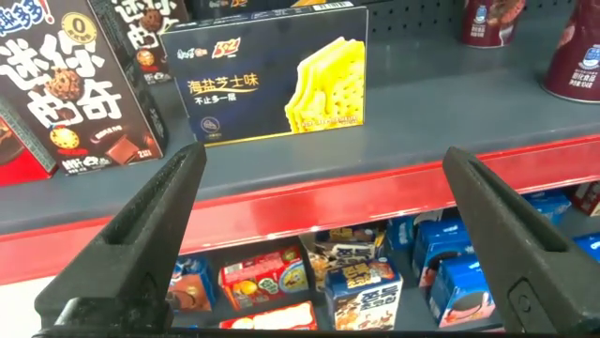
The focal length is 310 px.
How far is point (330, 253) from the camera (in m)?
0.520
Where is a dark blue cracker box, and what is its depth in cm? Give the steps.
Position in the image: (272, 80)
Opposite edges: (178, 86), (366, 61)
Apparent size = √((366 - 178)² + (86 - 61)²) = 190 px
True size ≈ 16.1 cm
Depth = focal length × true size / apparent size = 310 × 16.1 / 190 = 26.3 cm
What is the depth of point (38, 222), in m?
0.245
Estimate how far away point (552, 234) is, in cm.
8.1
